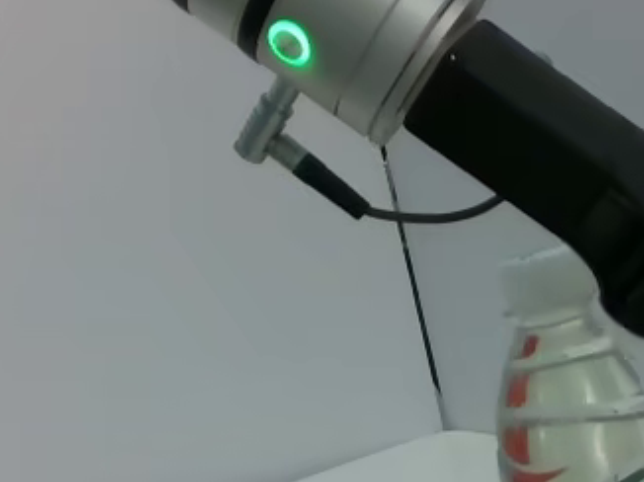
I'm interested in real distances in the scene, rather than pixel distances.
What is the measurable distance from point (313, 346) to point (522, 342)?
544 mm

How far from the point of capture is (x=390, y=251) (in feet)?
3.199

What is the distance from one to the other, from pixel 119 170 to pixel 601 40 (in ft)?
1.199

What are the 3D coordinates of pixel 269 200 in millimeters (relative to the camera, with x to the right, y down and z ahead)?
(-40, -31, 939)

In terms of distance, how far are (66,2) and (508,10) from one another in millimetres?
316

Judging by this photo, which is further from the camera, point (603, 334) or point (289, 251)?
point (289, 251)

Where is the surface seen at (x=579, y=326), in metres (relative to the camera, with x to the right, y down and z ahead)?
(0.089, 0.029, 0.406)

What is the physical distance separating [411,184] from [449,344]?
13.2cm

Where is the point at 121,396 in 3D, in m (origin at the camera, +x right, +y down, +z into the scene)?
(-0.148, 0.115, 0.895)

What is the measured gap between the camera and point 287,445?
0.939 metres

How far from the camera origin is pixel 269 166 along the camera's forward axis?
0.939 metres

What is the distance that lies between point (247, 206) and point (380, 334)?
151 millimetres

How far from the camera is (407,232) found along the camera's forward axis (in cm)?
97.4

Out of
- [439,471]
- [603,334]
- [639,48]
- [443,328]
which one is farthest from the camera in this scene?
[443,328]

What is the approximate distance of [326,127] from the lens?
955mm

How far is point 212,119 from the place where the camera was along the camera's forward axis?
3.030ft

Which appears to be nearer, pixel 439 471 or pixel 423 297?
pixel 439 471

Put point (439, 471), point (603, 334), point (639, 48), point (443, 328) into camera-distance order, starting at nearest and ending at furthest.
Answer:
point (603, 334) → point (639, 48) → point (439, 471) → point (443, 328)

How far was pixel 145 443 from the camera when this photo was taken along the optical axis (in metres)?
0.899

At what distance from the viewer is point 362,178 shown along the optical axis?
96.7cm

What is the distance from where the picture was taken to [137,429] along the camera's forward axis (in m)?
0.898

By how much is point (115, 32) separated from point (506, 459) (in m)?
0.575

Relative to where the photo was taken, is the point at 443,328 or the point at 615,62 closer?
the point at 615,62
